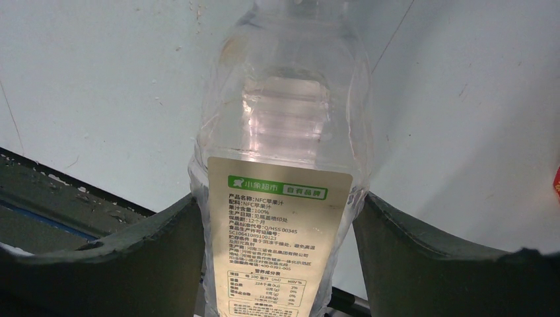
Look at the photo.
- farther from lens, the point at [142, 107] or the point at [253, 235]: The point at [142, 107]
- depth gap the point at [526, 199] vs the point at [227, 166]: 136 millimetres
- measured depth of the point at [117, 100]: 223 millimetres
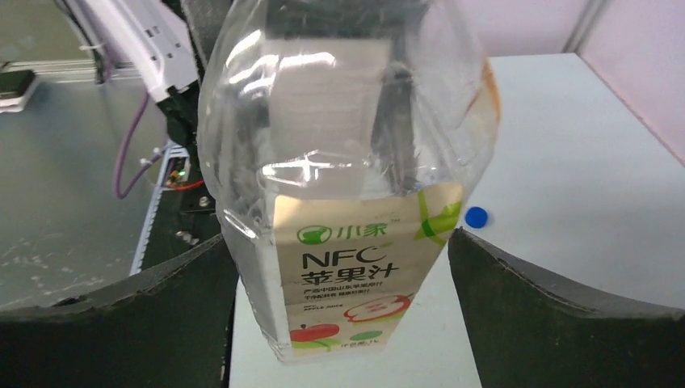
- farther from lens, the point at [525, 364] or the point at [122, 121]: The point at [122, 121]
- measured depth of the point at [653, 210]: 505 millimetres
